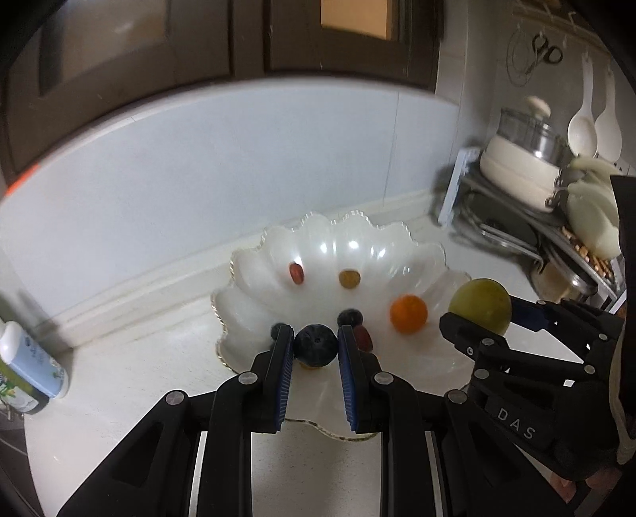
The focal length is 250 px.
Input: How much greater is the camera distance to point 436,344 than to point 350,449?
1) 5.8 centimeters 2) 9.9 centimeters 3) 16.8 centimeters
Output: 1) 5.8 centimeters
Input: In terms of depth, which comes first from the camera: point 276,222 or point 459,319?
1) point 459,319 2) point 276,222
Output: 1) point 459,319
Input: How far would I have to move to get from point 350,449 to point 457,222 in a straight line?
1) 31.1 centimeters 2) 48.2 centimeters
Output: 2) 48.2 centimeters
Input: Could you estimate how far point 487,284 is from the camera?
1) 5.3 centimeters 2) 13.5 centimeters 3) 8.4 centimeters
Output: 2) 13.5 centimeters
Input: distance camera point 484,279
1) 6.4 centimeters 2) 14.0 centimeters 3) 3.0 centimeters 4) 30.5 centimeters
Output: 2) 14.0 centimeters
